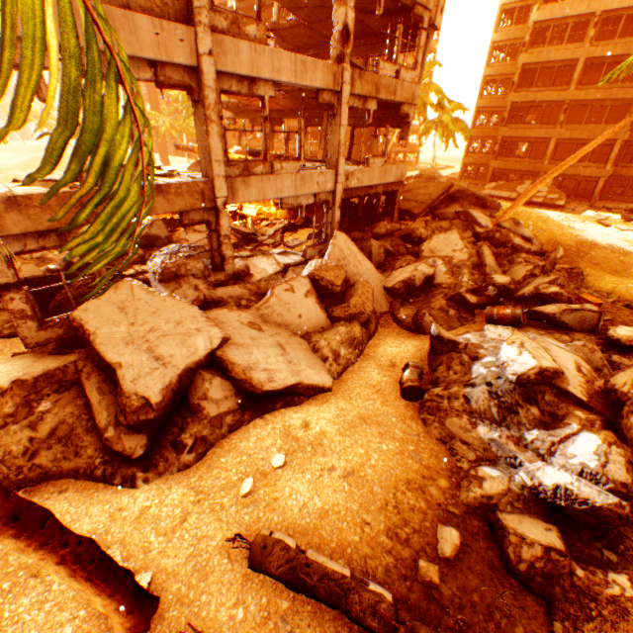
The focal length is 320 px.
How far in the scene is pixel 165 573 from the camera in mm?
4438

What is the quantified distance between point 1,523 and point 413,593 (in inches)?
184

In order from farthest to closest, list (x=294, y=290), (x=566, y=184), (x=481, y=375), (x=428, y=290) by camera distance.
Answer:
(x=566, y=184), (x=428, y=290), (x=294, y=290), (x=481, y=375)

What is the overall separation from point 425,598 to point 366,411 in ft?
10.5

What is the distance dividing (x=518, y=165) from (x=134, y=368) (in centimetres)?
4014

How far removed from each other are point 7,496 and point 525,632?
6213mm

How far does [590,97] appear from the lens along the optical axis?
91.2 ft

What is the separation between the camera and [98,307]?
646 cm

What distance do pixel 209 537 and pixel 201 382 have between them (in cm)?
261

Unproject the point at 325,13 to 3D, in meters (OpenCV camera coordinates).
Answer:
(0.39, -12.63, 13.19)

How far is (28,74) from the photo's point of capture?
1.14m

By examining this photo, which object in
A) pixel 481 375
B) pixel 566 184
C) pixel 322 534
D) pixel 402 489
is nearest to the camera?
pixel 322 534

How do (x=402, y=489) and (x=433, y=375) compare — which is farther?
(x=433, y=375)

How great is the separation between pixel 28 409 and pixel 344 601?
6.39m

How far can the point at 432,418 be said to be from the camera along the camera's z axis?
269 inches

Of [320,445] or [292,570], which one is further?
[320,445]

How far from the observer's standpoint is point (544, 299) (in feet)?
31.5

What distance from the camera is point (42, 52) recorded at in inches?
44.8

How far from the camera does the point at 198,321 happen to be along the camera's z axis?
273 inches

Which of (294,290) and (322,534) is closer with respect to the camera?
(322,534)

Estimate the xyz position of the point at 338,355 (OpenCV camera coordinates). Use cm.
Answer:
(58, 101, 821)

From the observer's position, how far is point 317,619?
396 cm

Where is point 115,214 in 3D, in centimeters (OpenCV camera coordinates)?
(-91, -46, 143)
